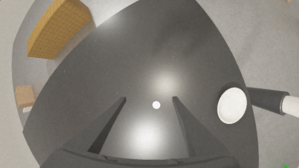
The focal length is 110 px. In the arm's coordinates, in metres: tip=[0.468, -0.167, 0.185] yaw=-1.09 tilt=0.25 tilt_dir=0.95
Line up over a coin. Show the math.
Coin: at (156, 104)
Going straight down, the gripper lands at: (157, 90)
Offset right in the picture ≈ -0.002 m
Offset up in the picture ≈ -0.034 m
Picture right, in the arm's axes = (cos(yaw), sin(yaw)) = (cos(-1.09), sin(-1.09)) = (0.462, -0.887)
Picture up, in the arm's axes = (-sin(yaw), cos(yaw)) = (0.887, 0.462)
Move = offset right × picture right + offset up × picture up = -0.002 × (0.462, -0.887) + (-0.034) × (0.887, 0.462) = (-0.031, -0.014) m
New position = tip + move = (0.468, -0.167) + (-0.031, -0.014) = (0.437, -0.181) m
Length of the move = √((-0.031)² + (-0.014)²) = 0.034 m
Lined up before the move (within 0.02 m)? 0.034 ≥ 0.02, so no
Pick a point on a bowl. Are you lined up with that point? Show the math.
Bowl: at (232, 106)
Going straight down, the gripper lands at: (157, 90)
Offset right in the picture ≈ 0.200 m
Offset up in the picture ≈ -0.041 m
Picture right, in the arm's axes = (cos(yaw), sin(yaw)) = (cos(-1.09), sin(-1.09)) = (0.462, -0.887)
Picture up, in the arm's axes = (-sin(yaw), cos(yaw)) = (0.887, 0.462)
Move = offset right × picture right + offset up × picture up = 0.200 × (0.462, -0.887) + (-0.041) × (0.887, 0.462) = (0.056, -0.196) m
New position = tip + move = (0.468, -0.167) + (0.056, -0.196) = (0.524, -0.363) m
Length of the move = √(0.056² + (-0.196)²) = 0.204 m
Lined up (within 0.02 m)? 0.204 ≥ 0.02, so no
